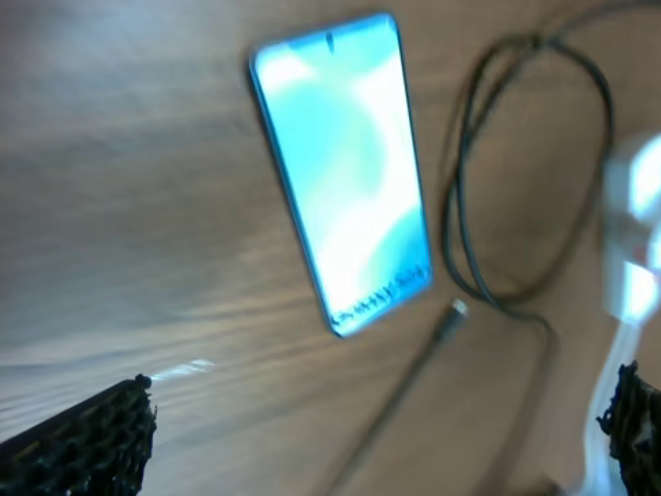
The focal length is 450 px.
What's the left-right, up-down, front-back correction to get the jaws on the phone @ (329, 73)?
Answer: 0.6in to the left / 2.2in up / 5.4in forward.
